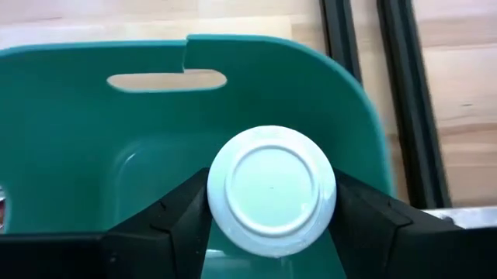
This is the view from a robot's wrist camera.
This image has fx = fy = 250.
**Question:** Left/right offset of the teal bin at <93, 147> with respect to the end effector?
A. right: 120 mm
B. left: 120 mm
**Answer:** B.

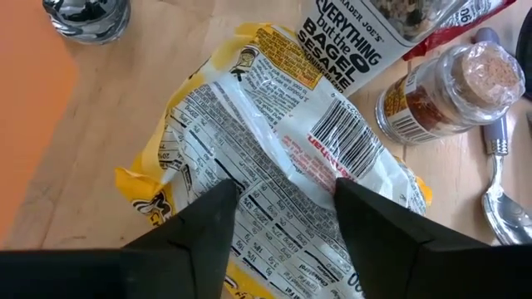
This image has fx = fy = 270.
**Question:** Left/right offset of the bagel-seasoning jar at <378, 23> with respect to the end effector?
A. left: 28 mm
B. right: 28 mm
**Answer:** B.

